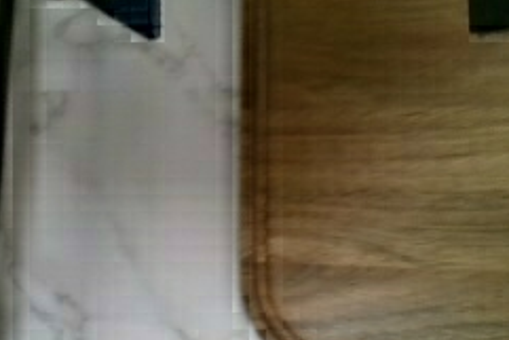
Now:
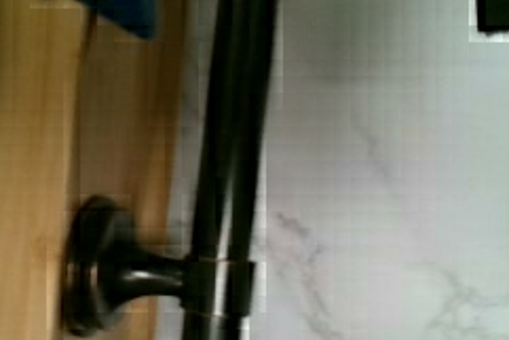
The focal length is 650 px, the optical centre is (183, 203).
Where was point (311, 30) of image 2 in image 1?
[73, 149]
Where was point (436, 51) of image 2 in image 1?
[161, 162]
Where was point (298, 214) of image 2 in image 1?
[68, 291]
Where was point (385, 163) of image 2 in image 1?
[130, 248]
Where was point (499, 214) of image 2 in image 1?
[211, 282]
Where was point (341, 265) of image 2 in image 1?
[101, 329]
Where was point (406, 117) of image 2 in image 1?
[143, 212]
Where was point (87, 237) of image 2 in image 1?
out of view
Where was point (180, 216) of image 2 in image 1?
out of view
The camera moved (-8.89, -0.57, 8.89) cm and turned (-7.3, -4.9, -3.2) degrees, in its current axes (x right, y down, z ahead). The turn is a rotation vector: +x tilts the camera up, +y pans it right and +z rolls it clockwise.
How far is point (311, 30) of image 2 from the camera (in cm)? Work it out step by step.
Match in image 1: (73, 149)
Lens distortion: small
Without the rotation = (73, 149) rotated by (7.3, 4.9, 3.2) degrees = (134, 61)
Disparity in x = 134 − 311 = -177 px
Pixels from centre = 134 − 183 = -49 px
Depth = (focal length × move right − pixels from centre × move ahead) / disparity = (650 × (-8.89) − (-49) × 8.89) / (-177) = (-5778.5 − (-435.61)) / (-177) = -5342.89 / (-177) = 30.2 cm
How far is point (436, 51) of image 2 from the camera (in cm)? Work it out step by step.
Match in image 1: (161, 162)
Lens distortion: small
Without the rotation = (161, 162) rotated by (7.3, 4.9, 3.2) degrees = (221, 78)
Disparity in x = 221 − 436 = -215 px
Pixels from centre = 221 − 183 = 38 px
Depth = (focal length × move right − pixels from centre × move ahead) / disparity = (650 × (-8.89) − 38 × 8.89) / (-215) = (-5778.5 − 337.82) / (-215) = -6116.32 / (-215) = 28.4 cm
